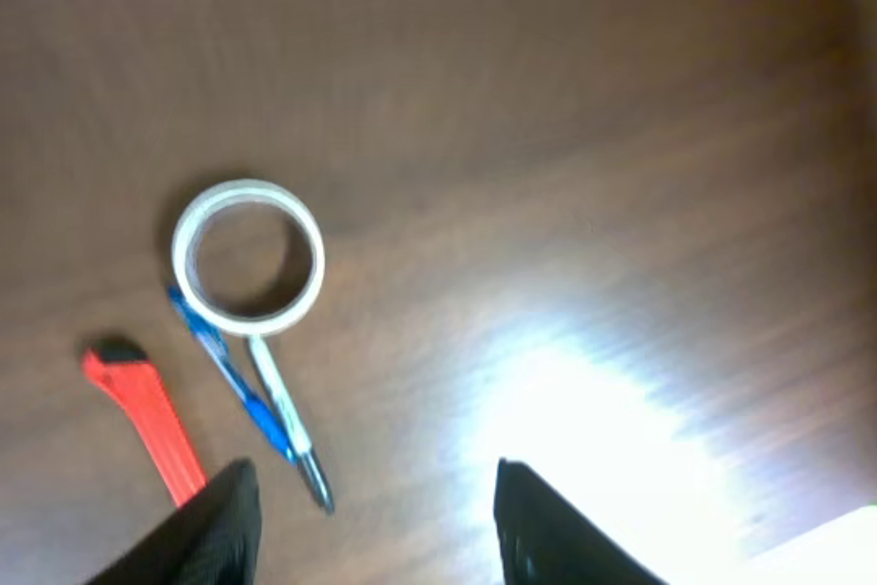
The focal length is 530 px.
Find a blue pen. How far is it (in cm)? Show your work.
Pixel: (202, 330)
Endpoints: (174, 286), (295, 461)
Apparent size = sqrt((295 - 174)^2 + (461 - 286)^2) = 213 px
True size ≈ 13.9 cm
Depth = focal length * true size / apparent size = 530 * 13.9 / 213 = 34.6 cm
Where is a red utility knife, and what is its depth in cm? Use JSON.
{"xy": [119, 368], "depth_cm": 31.8}
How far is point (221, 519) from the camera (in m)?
0.072
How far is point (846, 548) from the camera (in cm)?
45.1
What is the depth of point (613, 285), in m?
0.381
